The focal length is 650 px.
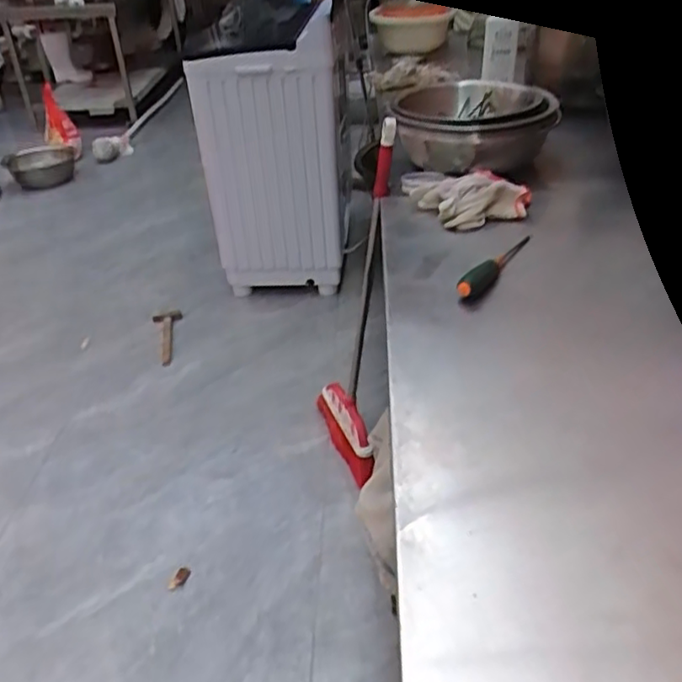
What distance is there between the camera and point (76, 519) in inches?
69.97

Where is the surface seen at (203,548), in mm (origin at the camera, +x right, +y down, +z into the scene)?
(-348, 525, 1654)

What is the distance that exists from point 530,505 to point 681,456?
0.18 m

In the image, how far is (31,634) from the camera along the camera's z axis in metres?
1.59

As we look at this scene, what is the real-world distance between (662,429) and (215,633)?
1.06m

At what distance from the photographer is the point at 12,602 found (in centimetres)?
172.1

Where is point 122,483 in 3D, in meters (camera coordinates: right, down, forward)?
(-0.624, 0.408, 1.867)

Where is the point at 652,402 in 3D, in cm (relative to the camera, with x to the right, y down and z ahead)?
(35.6, 7.0, 74.7)

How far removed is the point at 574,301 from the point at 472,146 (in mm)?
504

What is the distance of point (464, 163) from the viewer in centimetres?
131.3

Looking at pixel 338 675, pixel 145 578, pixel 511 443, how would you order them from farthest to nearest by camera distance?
pixel 145 578
pixel 338 675
pixel 511 443

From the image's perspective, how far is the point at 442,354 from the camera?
833 mm

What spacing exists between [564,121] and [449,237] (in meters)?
0.48

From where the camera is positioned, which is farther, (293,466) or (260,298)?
(260,298)

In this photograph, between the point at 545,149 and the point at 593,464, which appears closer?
the point at 593,464

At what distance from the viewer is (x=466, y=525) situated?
0.60 metres

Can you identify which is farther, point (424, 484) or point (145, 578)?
point (145, 578)

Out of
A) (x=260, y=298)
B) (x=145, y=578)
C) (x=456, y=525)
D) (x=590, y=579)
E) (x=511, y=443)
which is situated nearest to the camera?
(x=590, y=579)

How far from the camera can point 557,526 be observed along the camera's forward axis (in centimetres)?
58.9

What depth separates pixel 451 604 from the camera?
1.747 ft

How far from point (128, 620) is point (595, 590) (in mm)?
1249

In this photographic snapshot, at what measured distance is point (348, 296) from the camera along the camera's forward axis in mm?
2538

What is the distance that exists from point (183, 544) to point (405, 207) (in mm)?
1044
